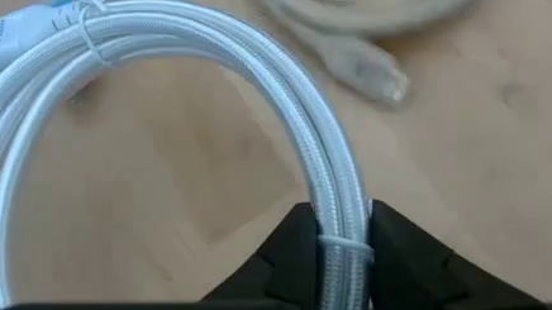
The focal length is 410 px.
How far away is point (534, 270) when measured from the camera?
15.6cm

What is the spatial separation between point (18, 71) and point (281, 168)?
10.4 cm

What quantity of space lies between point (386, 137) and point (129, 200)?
121mm

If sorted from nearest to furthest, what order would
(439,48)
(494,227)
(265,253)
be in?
(265,253), (494,227), (439,48)

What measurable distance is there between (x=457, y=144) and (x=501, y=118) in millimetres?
22

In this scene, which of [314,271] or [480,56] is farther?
[480,56]

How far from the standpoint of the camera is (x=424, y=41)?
18.4 centimetres

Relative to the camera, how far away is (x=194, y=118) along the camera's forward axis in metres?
0.198

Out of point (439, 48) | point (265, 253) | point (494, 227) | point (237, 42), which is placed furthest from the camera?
point (439, 48)

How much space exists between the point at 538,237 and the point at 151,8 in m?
0.164

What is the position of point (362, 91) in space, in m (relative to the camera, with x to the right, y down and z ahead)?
(0.039, -0.028, 0.182)

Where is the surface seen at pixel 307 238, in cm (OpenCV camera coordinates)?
(0.6, 1.7, 8.1)

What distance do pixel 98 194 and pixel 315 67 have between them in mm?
119

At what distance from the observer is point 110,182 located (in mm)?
199

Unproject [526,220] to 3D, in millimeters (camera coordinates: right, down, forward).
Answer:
(101, 27, 160)

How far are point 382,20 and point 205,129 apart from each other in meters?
0.093

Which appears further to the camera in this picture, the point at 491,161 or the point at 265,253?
the point at 491,161

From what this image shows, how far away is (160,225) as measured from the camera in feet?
0.621

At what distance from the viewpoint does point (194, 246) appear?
0.604ft

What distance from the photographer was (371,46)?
17.3 centimetres

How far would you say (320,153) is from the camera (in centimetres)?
9.6

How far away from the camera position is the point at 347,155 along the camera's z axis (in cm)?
9.5

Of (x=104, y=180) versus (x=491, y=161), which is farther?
(x=104, y=180)
